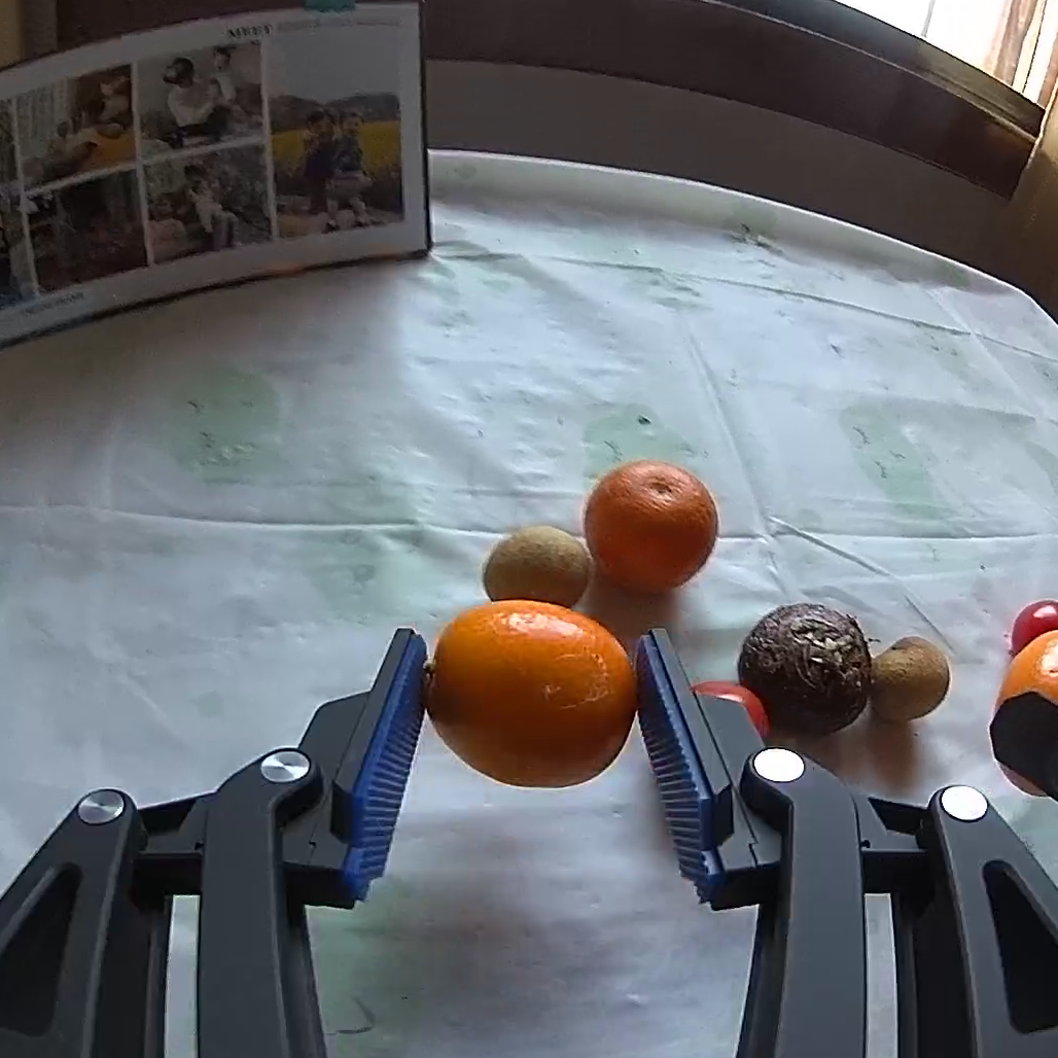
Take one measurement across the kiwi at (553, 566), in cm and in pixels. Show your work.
Real size ≈ 2.9 cm
Edges: (486, 560), (593, 570)
Size in the image = √((593 - 486)² + (570 - 560)²) = 107 px
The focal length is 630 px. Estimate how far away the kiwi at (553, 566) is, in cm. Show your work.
Depth = focal length × real size / size in the image = 630 × 2.9 / 107 = 17.1 cm
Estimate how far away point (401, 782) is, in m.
0.09
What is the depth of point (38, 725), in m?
0.12
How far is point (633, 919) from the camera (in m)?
0.12
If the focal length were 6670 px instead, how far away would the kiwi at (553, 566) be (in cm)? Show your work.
Depth = focal length × real size / size in the image = 6670 × 2.9 / 107 = 180.8 cm
